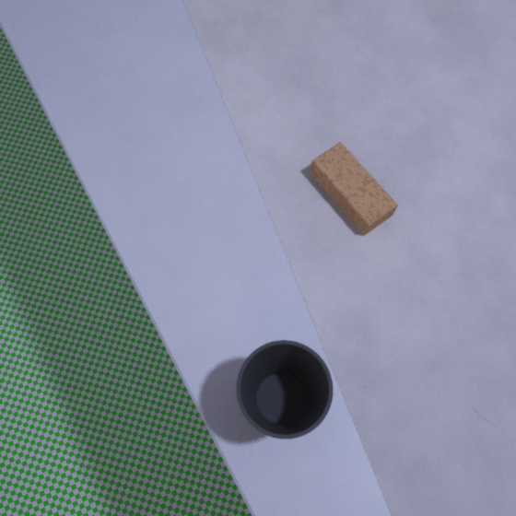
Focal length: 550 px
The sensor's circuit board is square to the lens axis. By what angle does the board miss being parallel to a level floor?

20°

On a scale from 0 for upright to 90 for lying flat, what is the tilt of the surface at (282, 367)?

9°

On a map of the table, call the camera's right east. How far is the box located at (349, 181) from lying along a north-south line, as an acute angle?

36°

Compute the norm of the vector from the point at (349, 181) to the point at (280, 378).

15.1 cm

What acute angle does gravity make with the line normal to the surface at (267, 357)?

82°

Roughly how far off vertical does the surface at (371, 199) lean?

90°

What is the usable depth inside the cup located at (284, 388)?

5.7 cm

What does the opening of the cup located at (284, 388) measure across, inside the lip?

5.0 cm

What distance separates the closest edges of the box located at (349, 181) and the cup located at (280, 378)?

11.2 cm

